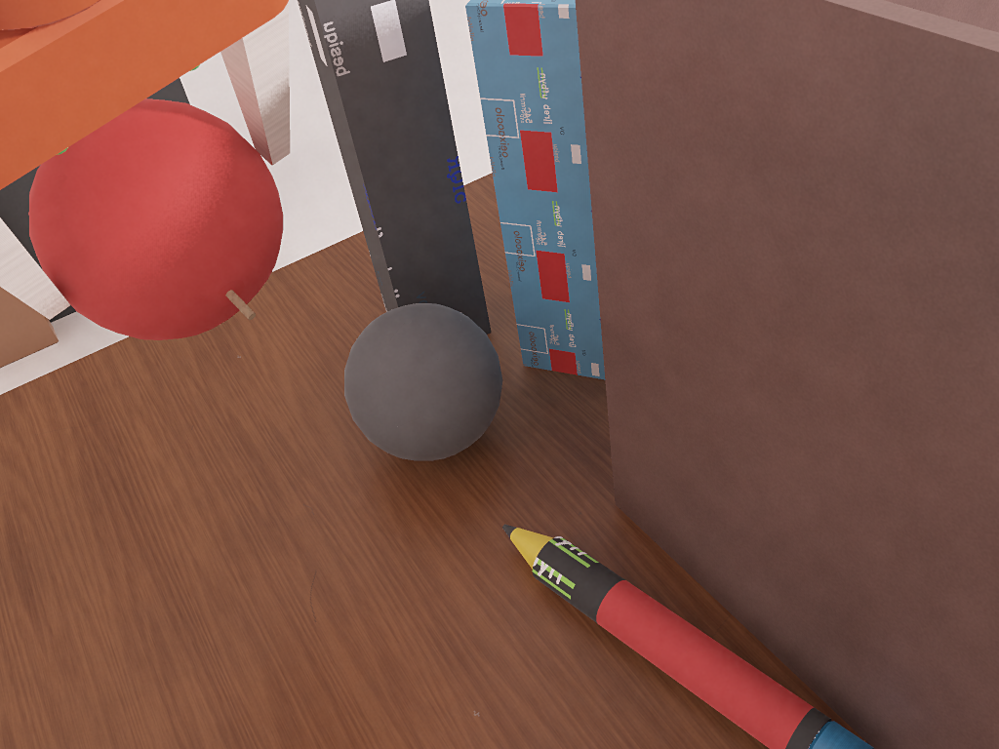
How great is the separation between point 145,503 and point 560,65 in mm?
256

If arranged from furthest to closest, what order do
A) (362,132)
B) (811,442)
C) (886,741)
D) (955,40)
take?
(362,132) → (886,741) → (811,442) → (955,40)

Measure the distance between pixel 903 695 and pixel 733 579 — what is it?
0.07 metres

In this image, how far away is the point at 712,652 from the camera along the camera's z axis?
292 mm

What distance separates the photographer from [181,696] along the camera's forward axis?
1.073 ft

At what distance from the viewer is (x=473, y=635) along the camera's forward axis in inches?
12.95

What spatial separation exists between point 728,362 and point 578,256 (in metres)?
0.14

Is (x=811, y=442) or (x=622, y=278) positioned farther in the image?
(x=622, y=278)

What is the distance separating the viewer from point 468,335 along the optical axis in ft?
1.19

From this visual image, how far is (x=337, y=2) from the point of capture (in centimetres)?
32.7

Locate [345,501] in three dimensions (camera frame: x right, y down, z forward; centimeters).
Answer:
(-6.5, 5.4, 38.4)

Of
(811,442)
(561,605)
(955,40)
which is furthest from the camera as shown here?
(561,605)

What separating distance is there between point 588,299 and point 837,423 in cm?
17.7

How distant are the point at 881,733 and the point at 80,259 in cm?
26.6

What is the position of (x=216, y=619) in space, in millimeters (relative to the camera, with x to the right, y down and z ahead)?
(-110, 95, 349)

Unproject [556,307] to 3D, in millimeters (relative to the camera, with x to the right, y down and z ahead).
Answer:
(25, -29, 396)

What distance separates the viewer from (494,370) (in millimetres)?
369

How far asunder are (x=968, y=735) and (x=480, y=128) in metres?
1.78

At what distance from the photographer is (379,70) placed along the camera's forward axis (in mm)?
348

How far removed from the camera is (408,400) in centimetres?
35.0

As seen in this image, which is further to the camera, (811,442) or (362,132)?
(362,132)

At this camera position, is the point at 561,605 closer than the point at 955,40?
No

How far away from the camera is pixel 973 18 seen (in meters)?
0.32
